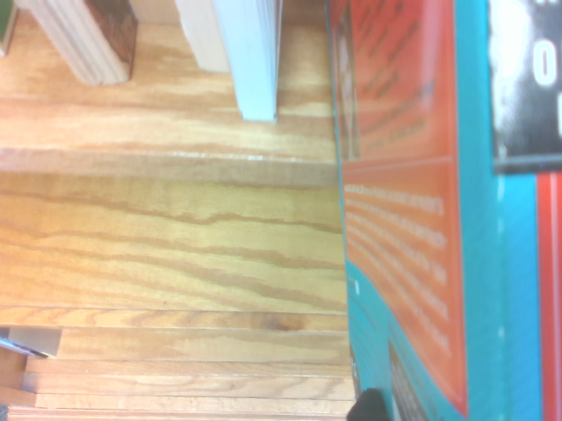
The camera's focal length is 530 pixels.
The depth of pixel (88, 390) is 830 mm.
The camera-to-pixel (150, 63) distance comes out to 198 mm.
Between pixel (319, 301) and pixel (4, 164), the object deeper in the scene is pixel (319, 301).
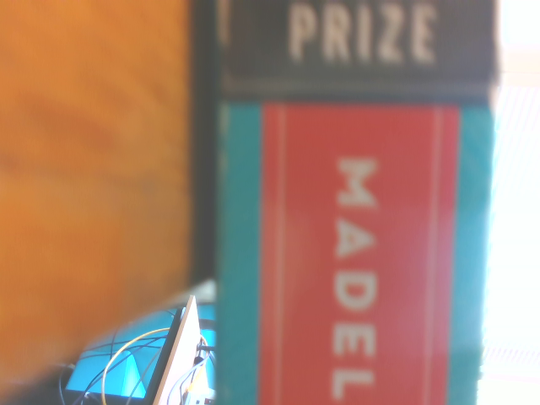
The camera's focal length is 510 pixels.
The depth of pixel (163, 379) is 1198 mm.
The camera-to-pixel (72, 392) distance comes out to 1635 mm.
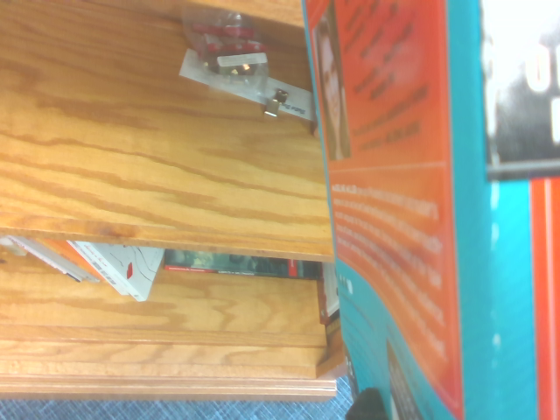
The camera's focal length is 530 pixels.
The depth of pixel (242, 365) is 936 mm.
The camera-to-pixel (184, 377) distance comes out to 898 mm.
